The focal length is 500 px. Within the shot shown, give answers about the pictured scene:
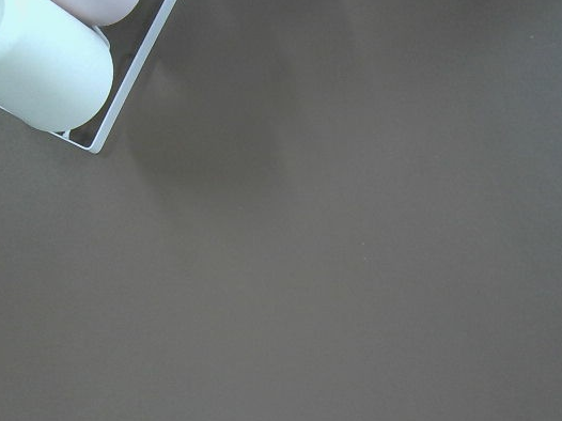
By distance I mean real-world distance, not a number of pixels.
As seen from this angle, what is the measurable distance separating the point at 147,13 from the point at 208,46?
5.6cm

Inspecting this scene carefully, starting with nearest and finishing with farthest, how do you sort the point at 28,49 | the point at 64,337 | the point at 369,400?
the point at 28,49
the point at 369,400
the point at 64,337

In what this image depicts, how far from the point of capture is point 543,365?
350mm

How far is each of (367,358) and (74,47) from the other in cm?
28.1

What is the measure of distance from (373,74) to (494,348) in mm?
222

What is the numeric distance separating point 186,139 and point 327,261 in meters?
0.145

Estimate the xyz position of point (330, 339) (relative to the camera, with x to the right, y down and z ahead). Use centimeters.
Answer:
(3.7, 9.6, 36.5)

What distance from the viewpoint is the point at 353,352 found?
0.363m

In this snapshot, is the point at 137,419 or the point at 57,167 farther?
the point at 57,167

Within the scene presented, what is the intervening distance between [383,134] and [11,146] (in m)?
0.298

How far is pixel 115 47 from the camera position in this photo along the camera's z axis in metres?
0.399

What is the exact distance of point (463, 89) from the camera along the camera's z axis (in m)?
0.377

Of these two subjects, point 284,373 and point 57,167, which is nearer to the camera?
point 284,373

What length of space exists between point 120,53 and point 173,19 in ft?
0.166

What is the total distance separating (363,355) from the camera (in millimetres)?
362

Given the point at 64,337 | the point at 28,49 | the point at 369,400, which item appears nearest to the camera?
the point at 28,49

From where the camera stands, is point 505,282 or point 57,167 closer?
point 505,282

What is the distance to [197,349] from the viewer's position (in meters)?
0.374

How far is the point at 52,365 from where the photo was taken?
38.5cm

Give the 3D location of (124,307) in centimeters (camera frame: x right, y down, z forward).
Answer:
(-12.1, 7.5, 38.3)

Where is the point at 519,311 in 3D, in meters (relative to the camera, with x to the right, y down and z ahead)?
(0.172, 0.073, 0.355)

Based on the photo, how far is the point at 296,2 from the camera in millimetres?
395

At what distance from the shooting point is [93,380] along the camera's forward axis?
0.380 m
